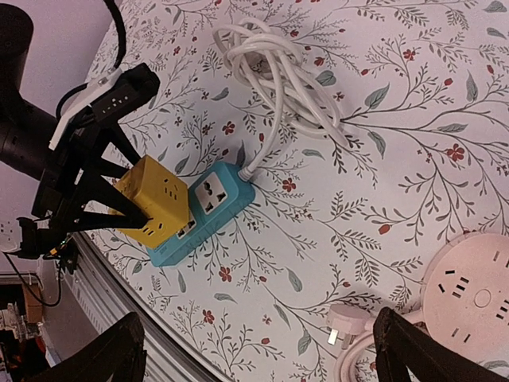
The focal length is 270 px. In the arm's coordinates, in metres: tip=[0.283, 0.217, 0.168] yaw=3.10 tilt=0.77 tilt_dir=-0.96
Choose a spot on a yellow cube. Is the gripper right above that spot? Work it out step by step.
Yellow cube: at (149, 185)
Where the gripper would land: (348, 269)
Offset right in the image ≈ -0.144 m
Offset up in the image ≈ 0.079 m
Image right, in the arm's axes = (cos(yaw), sin(yaw)) = (cos(3.10), sin(3.10)) = (-0.999, 0.042)
Image up, in the arm's axes = (-sin(yaw), cos(yaw)) = (-0.042, -0.999)
Move = offset right * image right + offset up * image up = -0.144 * (-0.999, 0.042) + 0.079 * (-0.042, -0.999) = (0.141, -0.085) m
Target = tip + move = (0.283, 0.217) + (0.141, -0.085) = (0.424, 0.132) m
Distance to move = sqrt(0.141^2 + (-0.085)^2) = 0.165 m
Lined up (within 0.02 m)? 0.165 >= 0.02, so no
